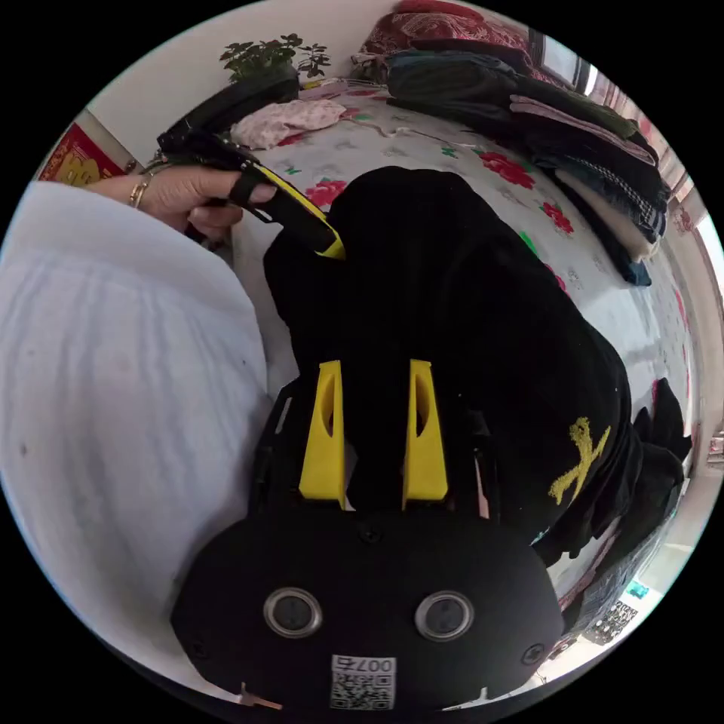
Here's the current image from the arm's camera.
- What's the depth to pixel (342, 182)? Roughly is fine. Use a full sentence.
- The distance between the lens and pixel (342, 182) is 0.34 m.
